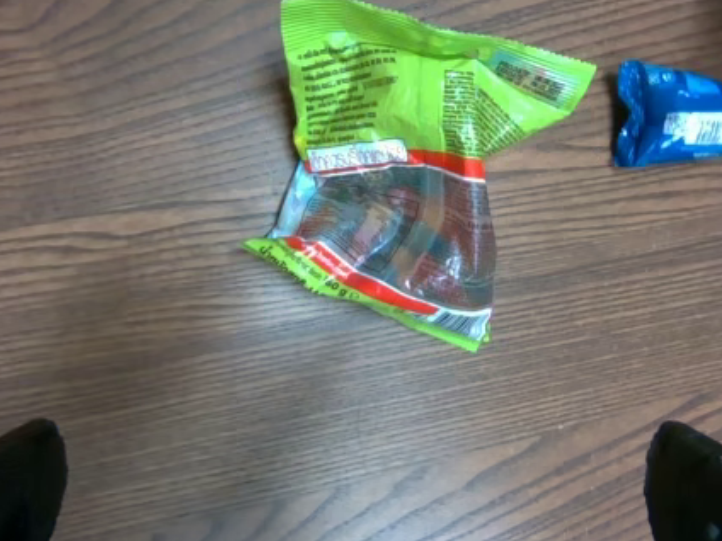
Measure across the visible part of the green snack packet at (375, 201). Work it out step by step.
True size ~ 12.8 cm
Endpoints: (339, 297), (441, 30)
Size in the image = sqrt((441 - 339)**2 + (297 - 30)**2) = 286 px
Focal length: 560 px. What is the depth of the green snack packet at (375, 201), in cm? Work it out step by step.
Depth = focal length * true size / size in the image = 560 * 12.8 / 286 = 25.1 cm
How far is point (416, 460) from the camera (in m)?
0.300
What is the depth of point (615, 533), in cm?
32.0
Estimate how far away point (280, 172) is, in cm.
29.2
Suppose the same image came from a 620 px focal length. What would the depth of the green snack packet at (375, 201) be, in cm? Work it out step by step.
Depth = focal length * true size / size in the image = 620 * 12.8 / 286 = 27.7 cm
